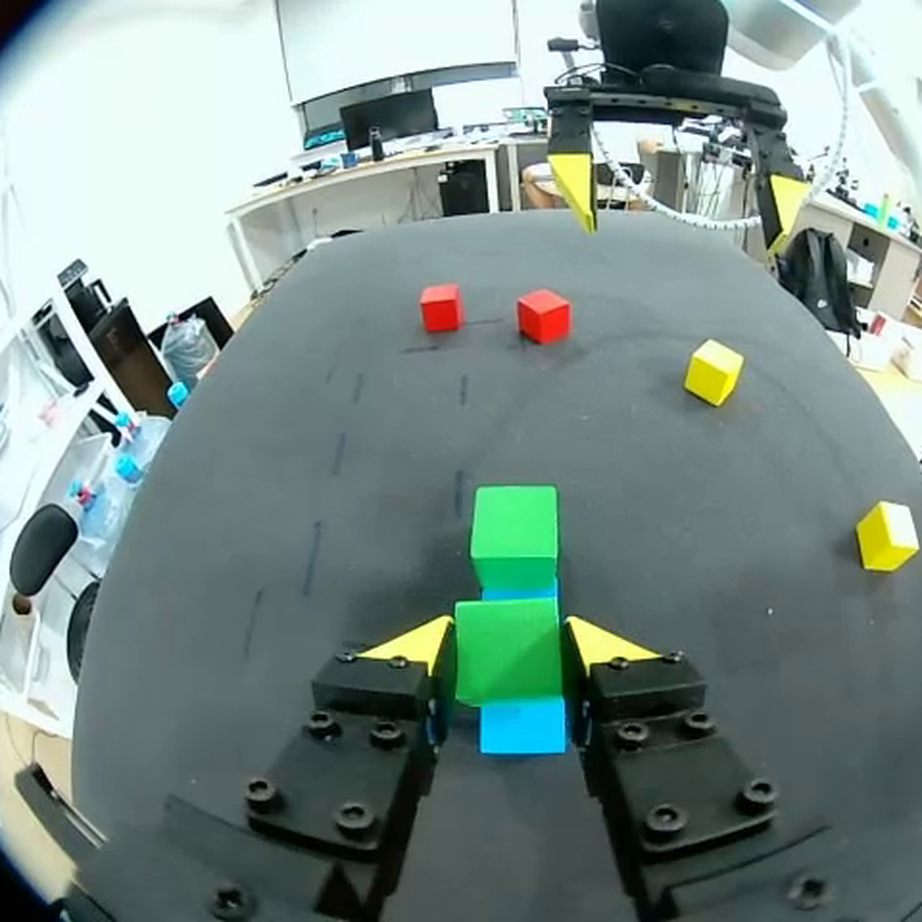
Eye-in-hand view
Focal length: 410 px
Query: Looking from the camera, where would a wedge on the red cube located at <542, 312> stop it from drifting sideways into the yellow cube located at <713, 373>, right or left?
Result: Right
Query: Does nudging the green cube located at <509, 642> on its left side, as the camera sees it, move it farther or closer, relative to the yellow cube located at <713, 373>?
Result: Closer
